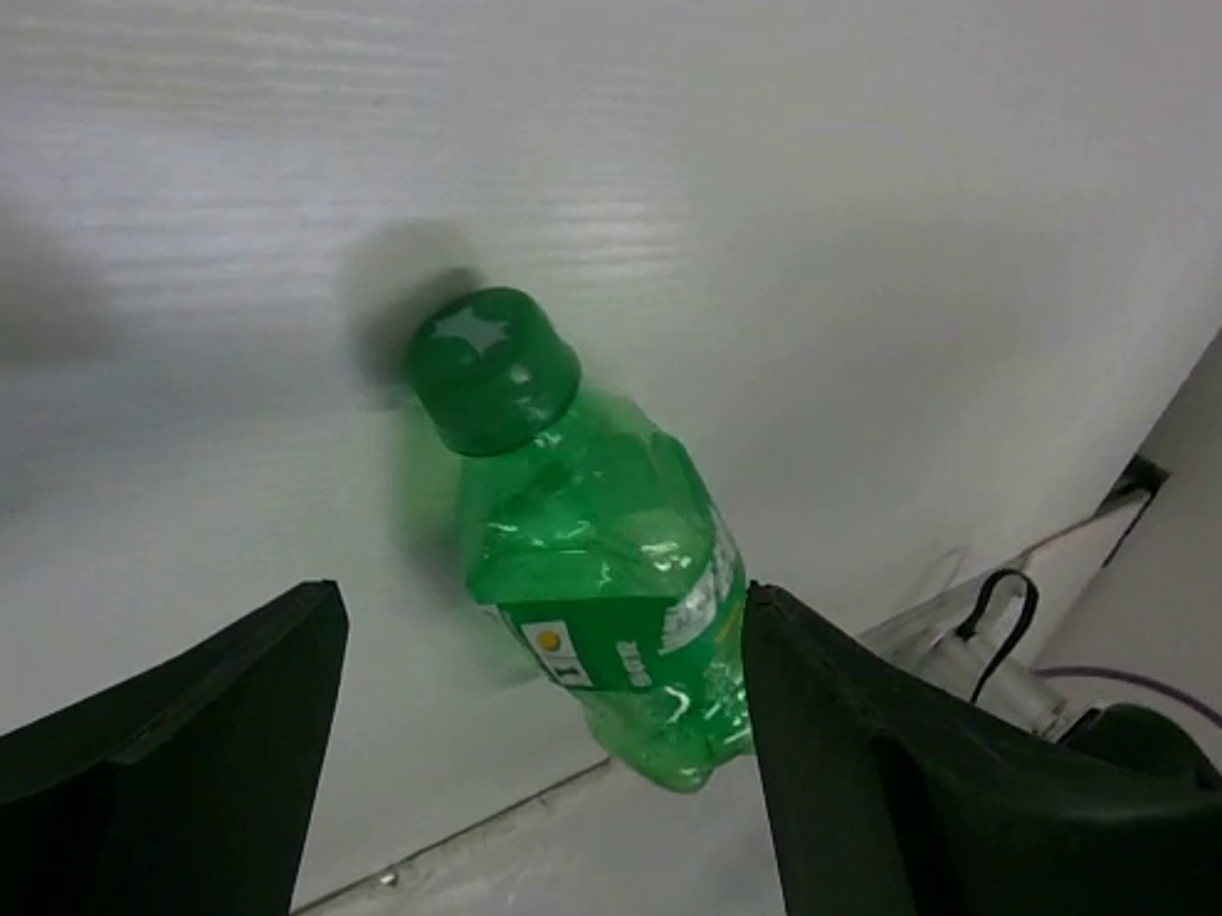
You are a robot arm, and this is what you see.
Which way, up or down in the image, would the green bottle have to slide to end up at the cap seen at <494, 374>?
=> up
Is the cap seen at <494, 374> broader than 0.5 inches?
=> yes
